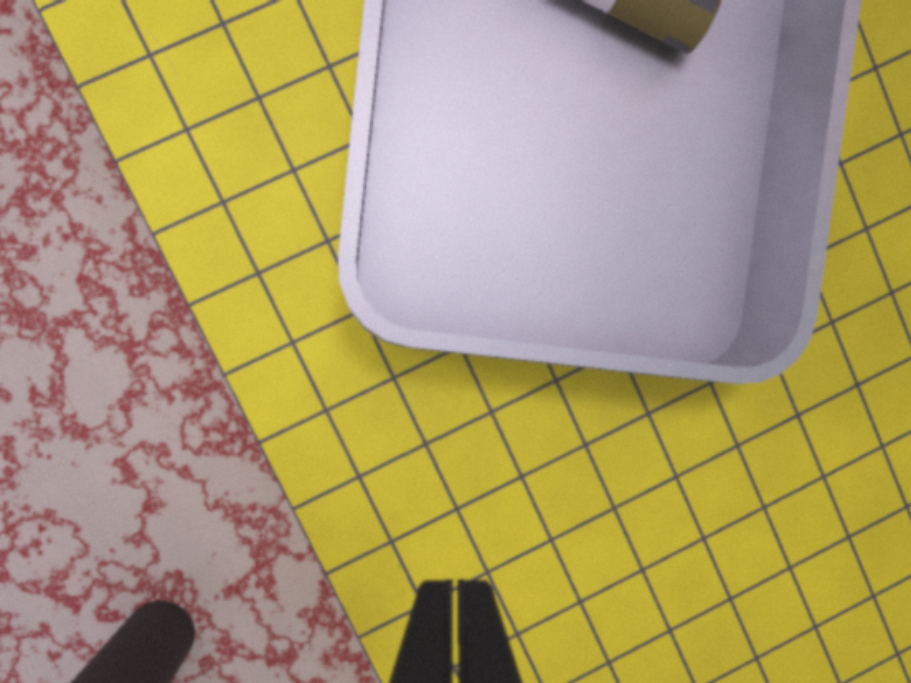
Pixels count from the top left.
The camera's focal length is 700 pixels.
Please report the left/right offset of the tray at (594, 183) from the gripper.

Right by 5.3 cm

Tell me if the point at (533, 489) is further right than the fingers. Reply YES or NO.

YES

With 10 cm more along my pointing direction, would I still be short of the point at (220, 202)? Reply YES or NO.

YES

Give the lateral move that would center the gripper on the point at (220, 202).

Left by 8.4 cm

